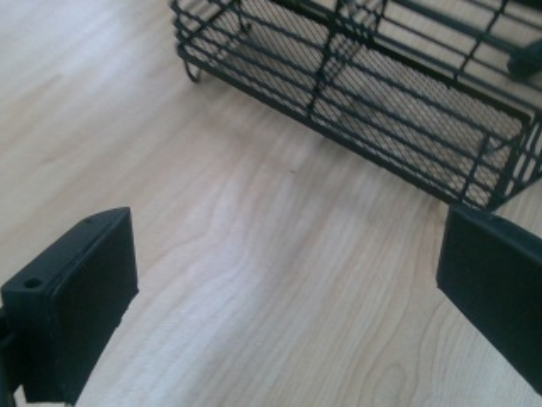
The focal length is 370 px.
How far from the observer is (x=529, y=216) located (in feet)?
0.737

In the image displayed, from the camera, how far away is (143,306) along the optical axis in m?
0.184

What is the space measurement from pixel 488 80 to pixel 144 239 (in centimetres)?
26.4

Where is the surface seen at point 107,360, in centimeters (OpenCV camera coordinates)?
(-7.9, 7.5, 17.1)

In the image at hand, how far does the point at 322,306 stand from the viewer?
19.2 cm

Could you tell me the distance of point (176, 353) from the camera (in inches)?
6.90

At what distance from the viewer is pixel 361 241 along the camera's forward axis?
0.689ft

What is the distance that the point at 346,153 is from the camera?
23.7 centimetres

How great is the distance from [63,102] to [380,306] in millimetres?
237

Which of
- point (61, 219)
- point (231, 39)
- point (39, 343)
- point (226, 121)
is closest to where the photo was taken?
point (39, 343)

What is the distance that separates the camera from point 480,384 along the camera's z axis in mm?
180

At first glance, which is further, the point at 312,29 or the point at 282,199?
the point at 312,29

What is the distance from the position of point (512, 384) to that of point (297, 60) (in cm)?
23.0

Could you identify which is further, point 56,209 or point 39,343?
point 56,209

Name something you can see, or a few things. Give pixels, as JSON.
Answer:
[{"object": "basket", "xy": [363, 94]}]

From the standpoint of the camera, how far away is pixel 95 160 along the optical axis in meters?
0.222

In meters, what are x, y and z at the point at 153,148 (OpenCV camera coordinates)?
(-0.075, -0.035, 0.229)

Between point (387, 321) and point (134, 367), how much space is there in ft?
0.416
